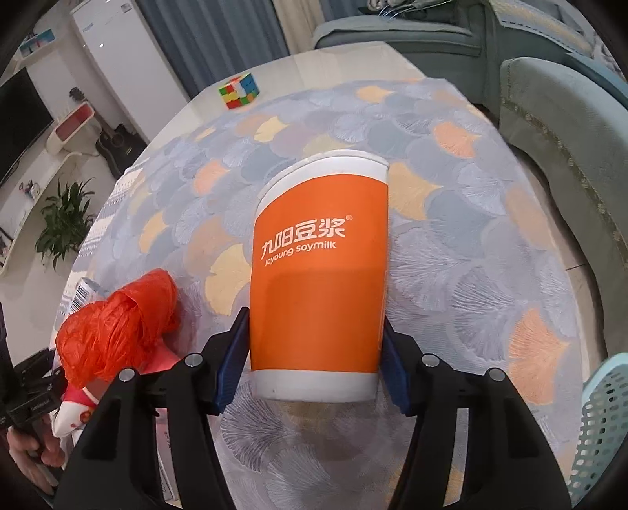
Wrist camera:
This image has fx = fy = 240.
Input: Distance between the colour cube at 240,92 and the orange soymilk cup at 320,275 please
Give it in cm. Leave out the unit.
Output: 46.2
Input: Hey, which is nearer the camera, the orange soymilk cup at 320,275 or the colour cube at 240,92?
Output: orange soymilk cup
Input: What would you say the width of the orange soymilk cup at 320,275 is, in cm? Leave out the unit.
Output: 6.0
